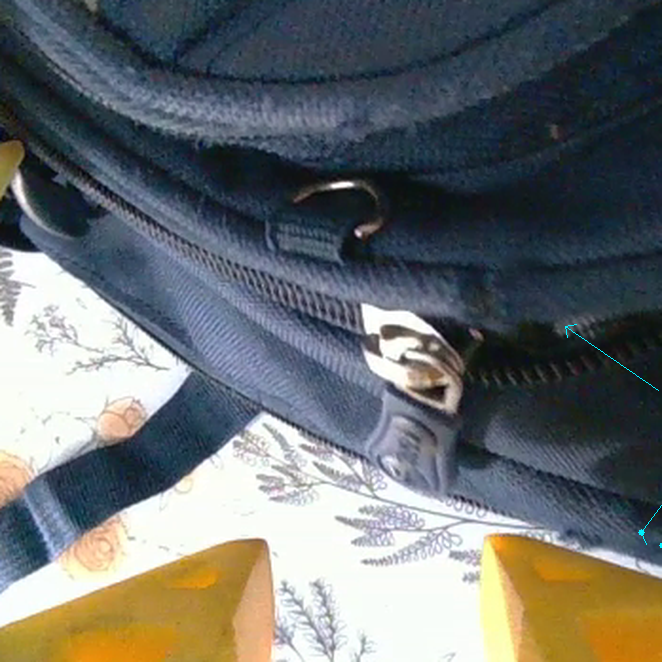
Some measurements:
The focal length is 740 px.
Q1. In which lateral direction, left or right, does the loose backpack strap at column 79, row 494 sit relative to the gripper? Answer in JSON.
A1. {"estimate": "left"}

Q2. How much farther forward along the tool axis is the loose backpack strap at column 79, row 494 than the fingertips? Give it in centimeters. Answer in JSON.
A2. {"estimate_cm": 11.2}

